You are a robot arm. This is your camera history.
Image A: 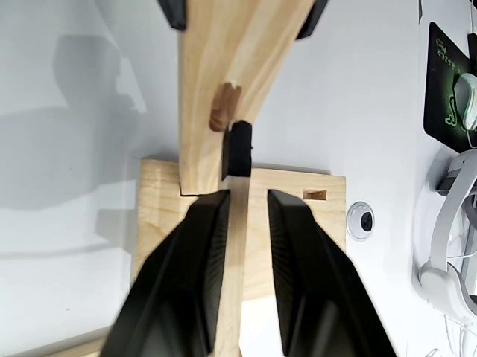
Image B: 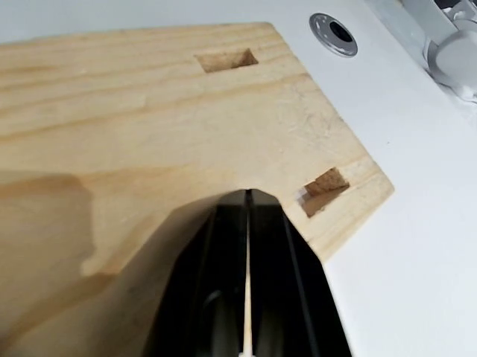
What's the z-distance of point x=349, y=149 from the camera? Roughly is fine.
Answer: 141 mm
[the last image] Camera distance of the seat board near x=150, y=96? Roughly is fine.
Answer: 106 mm
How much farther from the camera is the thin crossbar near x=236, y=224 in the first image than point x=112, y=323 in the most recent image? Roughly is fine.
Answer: 33 mm
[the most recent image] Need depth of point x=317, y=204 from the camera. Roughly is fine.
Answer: 121 mm
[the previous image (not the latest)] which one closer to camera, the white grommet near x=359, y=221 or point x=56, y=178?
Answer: point x=56, y=178
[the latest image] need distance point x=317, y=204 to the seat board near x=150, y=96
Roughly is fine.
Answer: 99 mm
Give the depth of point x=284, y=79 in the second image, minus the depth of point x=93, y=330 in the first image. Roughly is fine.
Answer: -49 mm
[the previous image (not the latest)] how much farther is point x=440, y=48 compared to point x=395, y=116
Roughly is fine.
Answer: 81 mm
